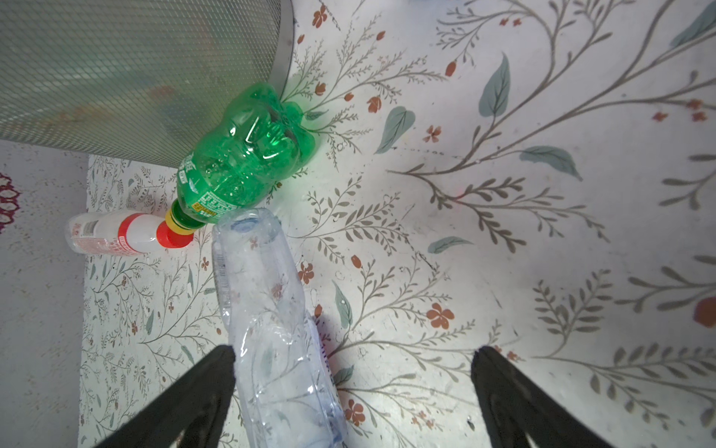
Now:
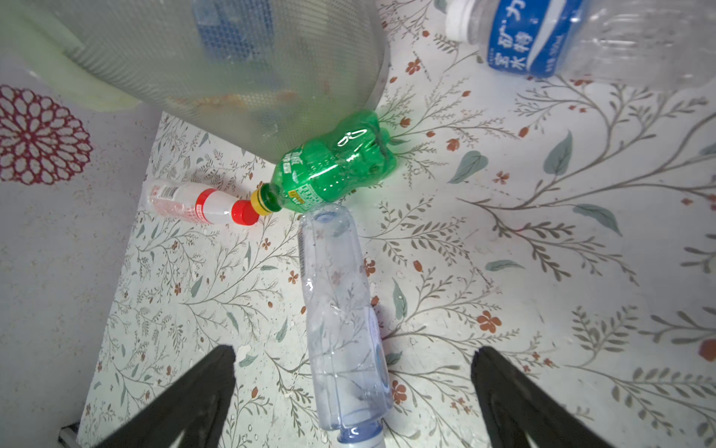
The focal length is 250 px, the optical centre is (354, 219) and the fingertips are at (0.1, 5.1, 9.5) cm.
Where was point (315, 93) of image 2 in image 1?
[189, 77]
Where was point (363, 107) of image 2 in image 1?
[265, 81]
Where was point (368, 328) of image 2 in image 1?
[314, 343]
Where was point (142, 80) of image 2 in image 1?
out of view
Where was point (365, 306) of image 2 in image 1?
[308, 319]
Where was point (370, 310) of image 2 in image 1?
[311, 323]
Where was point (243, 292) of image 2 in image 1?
[192, 322]
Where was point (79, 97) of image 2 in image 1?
out of view
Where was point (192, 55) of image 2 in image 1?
out of view
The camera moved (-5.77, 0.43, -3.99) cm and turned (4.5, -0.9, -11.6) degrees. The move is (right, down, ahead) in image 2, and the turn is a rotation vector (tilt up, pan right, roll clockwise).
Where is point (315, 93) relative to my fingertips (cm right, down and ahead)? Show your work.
Match in image 1: (189, 77)
Lens distortion: small
With the camera's turn undone = (189, 77) rotated by (-4.5, 0.9, 11.6) degrees = (230, 75)
Parallax in x = 230 - 315 = -85 px
Pixels from centre = 230 - 354 = -124 px
Depth = (focal length × move right - pixels from centre × move ahead) / parallax = (250 × (-5.77) - (-124) × (-3.99)) / (-85) = (-1442.5 - 494.76) / (-85) = -1937.26 / (-85) = 22.8 cm
Right of the camera ≈ -3.6 cm
Down from the camera ≈ -10.7 cm
Offset = (right, down, depth) - fingertips = (-3.6, -10.7, 22.8) - (0.1, 5.1, 9.5) = (-3.7, -15.8, 13.3) cm
Between the fingers? no
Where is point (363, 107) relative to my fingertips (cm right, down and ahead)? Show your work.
Match in image 1: (265, 81)
Lens distortion: small
With the camera's turn undone = (265, 81) rotated by (-4.5, 0.9, 11.6) degrees = (299, 92)
Parallax in x = 299 - 363 = -64 px
Pixels from centre = 299 - 354 = -55 px
Depth = (focal length × move right - pixels from centre × move ahead) / parallax = (250 × (-5.77) - (-55) × (-3.99)) / (-64) = (-1442.5 - 219.45) / (-64) = -1661.95 / (-64) = 26.0 cm
Right of the camera ≈ 0.9 cm
Down from the camera ≈ -10.8 cm
Offset = (right, down, depth) - fingertips = (0.9, -10.8, 26.0) - (0.1, 5.1, 9.5) = (0.8, -15.9, 16.5) cm
Between the fingers? no
